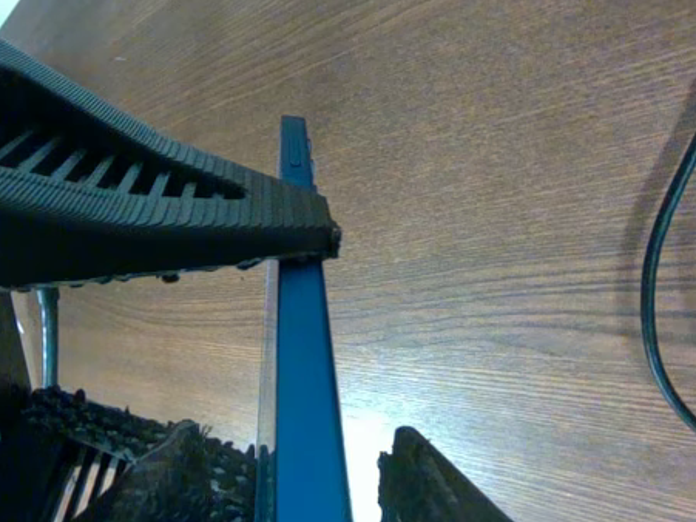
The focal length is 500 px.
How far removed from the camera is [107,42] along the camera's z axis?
1.534 ft

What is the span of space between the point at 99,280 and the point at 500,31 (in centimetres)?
22.4

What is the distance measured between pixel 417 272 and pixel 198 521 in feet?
0.65

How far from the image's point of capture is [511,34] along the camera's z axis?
0.759ft

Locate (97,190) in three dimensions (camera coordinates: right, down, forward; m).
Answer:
(-0.034, -0.009, 0.064)

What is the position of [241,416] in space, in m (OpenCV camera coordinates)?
(-0.084, 0.122, 0.387)

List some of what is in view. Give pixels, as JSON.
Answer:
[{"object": "charger cable", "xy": [648, 297]}]

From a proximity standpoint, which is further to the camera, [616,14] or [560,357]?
[560,357]

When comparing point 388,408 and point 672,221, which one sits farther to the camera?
point 388,408

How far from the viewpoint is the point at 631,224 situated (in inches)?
8.26

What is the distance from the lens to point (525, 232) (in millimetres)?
236

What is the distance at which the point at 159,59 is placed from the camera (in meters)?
0.41

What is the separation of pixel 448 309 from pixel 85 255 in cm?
22.1

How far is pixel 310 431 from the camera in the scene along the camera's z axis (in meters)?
0.06

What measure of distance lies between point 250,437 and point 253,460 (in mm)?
270

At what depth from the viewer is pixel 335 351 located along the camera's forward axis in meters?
0.33

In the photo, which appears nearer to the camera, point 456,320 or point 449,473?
point 449,473

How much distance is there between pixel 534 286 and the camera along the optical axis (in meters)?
0.24
